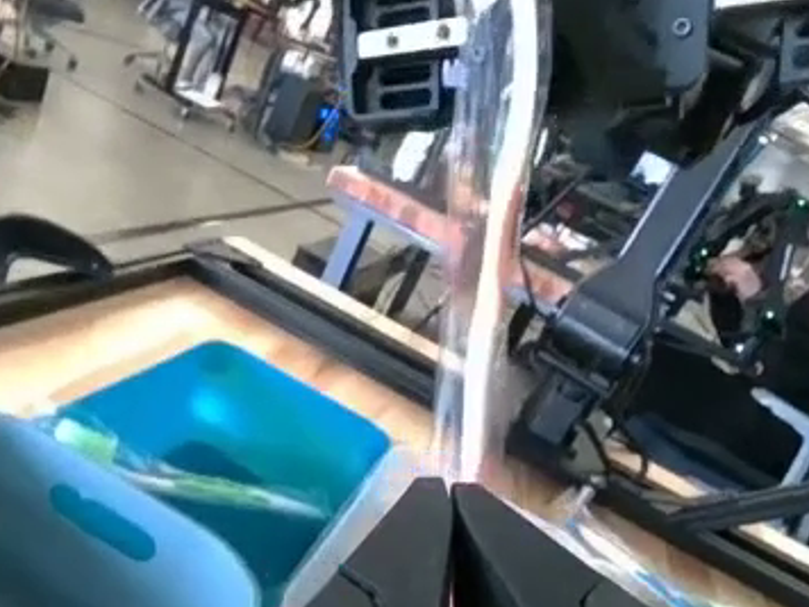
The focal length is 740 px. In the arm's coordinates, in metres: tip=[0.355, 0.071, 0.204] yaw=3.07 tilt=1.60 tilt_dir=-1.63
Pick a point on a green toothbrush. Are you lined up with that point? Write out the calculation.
Green toothbrush: at (182, 478)
Going straight down, the gripper lands: below the picture
Gap right in the picture ≈ -0.055 m
Gap up in the picture ≈ 0.223 m
Picture right, in the arm's axes = (cos(yaw), sin(yaw)) = (cos(3.07), sin(3.07)) = (-0.997, 0.072)
Picture up, in the arm's axes = (-sin(yaw), cos(yaw)) = (-0.072, -0.997)
Move = gap right · picture right + gap up · picture up = -0.055 · (-0.997, 0.072) + 0.223 · (-0.072, -0.997) = (0.039, -0.226) m
New position = tip + move = (0.355, 0.071) + (0.039, -0.226) = (0.394, -0.155) m
Length of the move = √(0.039² + (-0.226)²) = 0.229 m
Lined up (within 0.02 m)? 0.229 ≥ 0.02, so no
